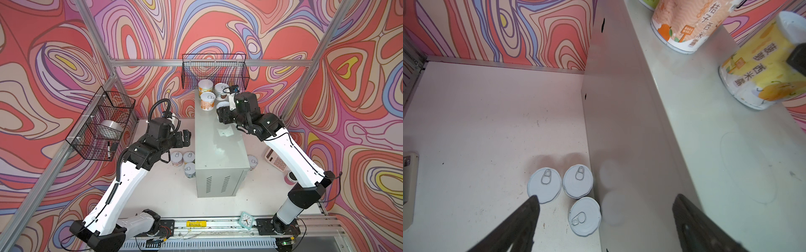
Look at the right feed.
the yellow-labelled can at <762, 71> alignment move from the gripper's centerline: right 16 cm, up 7 cm
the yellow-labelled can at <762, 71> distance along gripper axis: 9 cm
